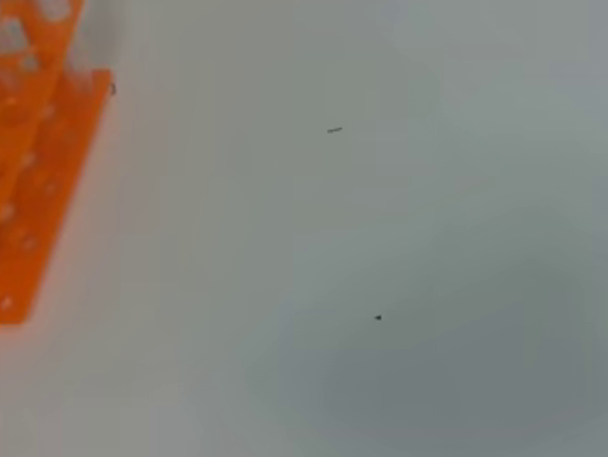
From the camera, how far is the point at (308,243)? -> Maybe 50.4 cm.
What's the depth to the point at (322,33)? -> It's about 60.5 cm away.
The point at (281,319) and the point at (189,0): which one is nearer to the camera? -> It's the point at (281,319).
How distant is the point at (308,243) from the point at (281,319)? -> It comes to 4.4 cm.
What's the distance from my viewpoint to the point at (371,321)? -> Roughly 47.0 cm.
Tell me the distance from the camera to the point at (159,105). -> Roughly 57.9 cm from the viewpoint.
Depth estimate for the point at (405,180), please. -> Approximately 52.4 cm.
